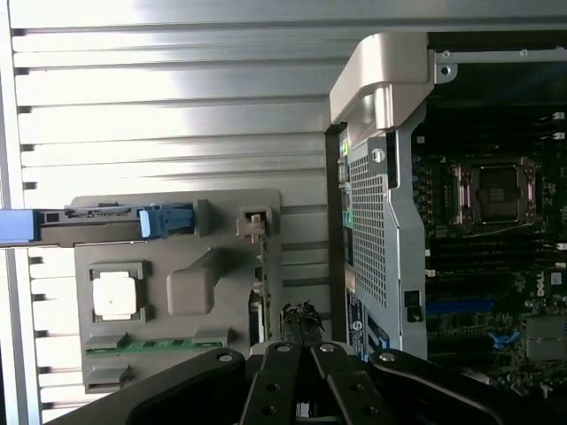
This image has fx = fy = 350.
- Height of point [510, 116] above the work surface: 1.8 cm
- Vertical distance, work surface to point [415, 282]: 16.5 cm
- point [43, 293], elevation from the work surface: 0.0 cm
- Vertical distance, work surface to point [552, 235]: 1.6 cm
